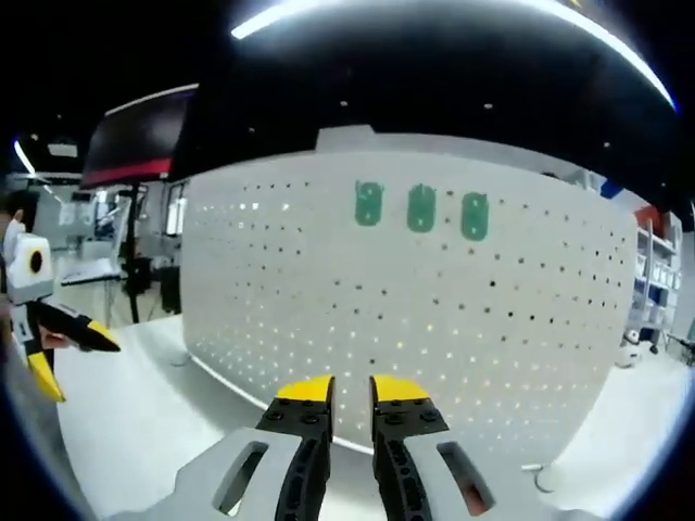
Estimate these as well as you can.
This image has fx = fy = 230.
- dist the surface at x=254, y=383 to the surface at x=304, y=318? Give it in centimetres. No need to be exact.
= 16
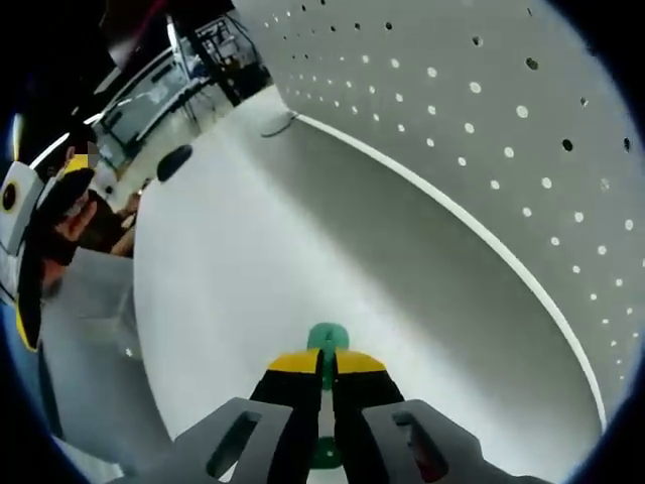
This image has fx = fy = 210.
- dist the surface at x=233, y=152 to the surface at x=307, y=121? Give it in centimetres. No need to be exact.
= 12
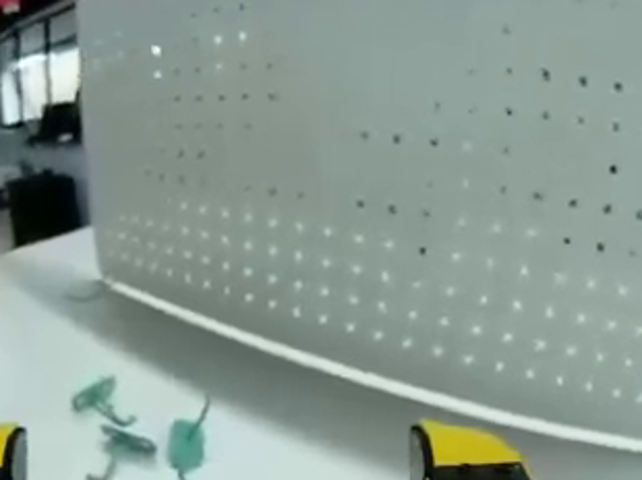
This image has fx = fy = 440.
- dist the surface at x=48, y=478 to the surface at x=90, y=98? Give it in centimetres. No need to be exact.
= 40
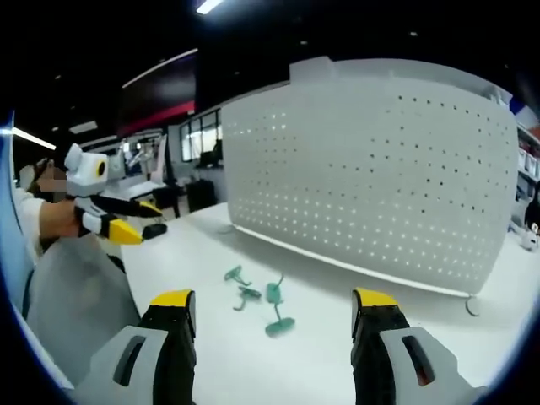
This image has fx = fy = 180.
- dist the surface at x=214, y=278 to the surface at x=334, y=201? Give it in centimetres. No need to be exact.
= 28
